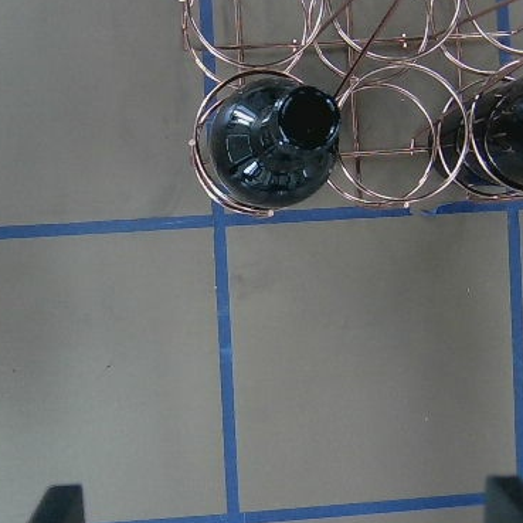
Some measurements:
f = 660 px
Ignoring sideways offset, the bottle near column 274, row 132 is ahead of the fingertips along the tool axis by 123 mm.
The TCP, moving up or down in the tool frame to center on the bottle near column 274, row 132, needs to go 98 mm up.
